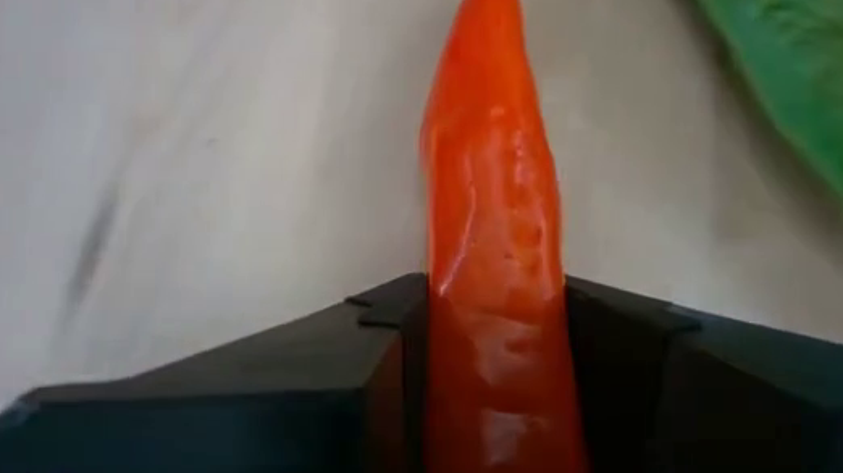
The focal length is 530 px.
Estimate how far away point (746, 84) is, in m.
0.14
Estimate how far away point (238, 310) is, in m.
0.11
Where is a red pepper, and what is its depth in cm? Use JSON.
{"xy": [506, 456], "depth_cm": 8.2}
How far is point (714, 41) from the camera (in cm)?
14.1
